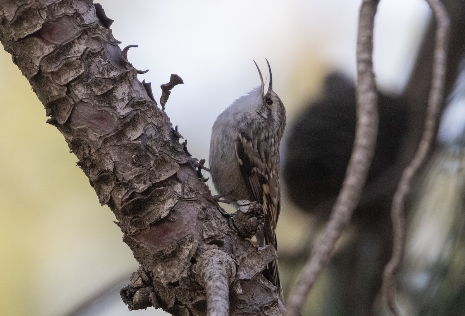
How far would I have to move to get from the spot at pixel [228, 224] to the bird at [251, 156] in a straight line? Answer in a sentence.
The spot at pixel [228, 224] and the bird at [251, 156] sit about 8.8 centimetres from each other.

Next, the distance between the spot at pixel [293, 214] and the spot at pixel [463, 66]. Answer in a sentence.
The Euclidean distance from the spot at pixel [293, 214] to the spot at pixel [463, 66] measures 10.7 centimetres.

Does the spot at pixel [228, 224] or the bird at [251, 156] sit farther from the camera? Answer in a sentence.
Measured from the camera, the farther of the spot at pixel [228, 224] and the bird at [251, 156] is the bird at [251, 156].

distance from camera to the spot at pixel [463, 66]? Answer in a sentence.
The spot at pixel [463, 66] lies at roughly 24.7 centimetres from the camera.

